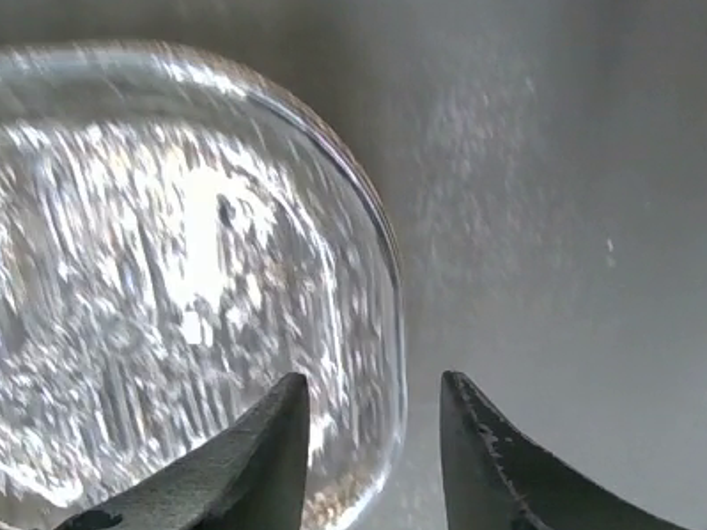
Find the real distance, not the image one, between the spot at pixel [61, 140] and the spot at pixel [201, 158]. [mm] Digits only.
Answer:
31
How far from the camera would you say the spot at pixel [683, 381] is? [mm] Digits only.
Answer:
218
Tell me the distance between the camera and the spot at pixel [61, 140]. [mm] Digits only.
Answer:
158
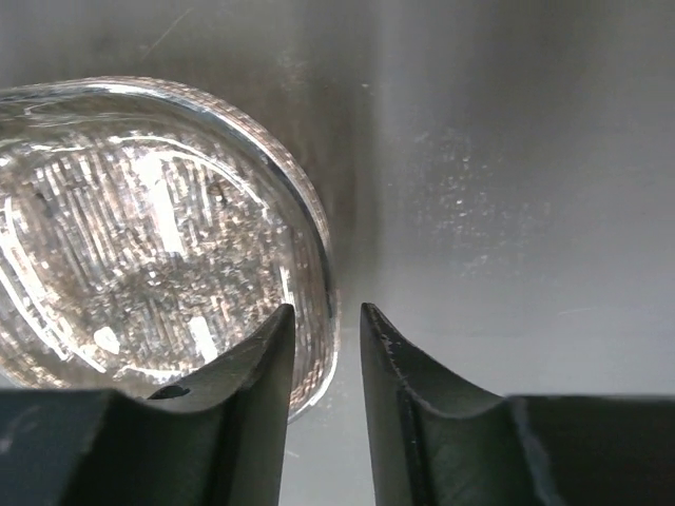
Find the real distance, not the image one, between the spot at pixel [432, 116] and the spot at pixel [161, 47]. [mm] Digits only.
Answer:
91
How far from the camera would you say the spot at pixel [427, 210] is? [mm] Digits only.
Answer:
153
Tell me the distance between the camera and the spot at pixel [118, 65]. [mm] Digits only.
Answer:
135
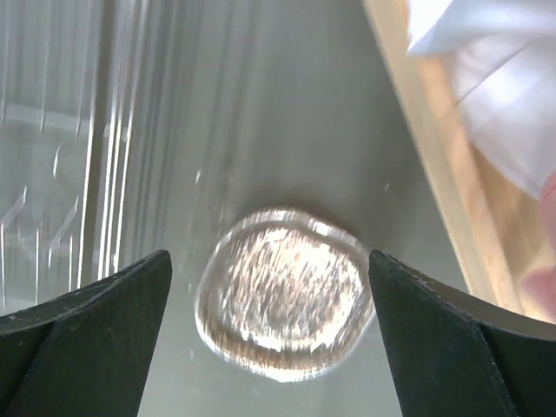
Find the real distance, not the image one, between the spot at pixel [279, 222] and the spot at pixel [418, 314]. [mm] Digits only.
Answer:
187
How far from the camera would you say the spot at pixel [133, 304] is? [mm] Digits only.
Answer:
108
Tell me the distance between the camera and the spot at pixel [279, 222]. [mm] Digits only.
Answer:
281
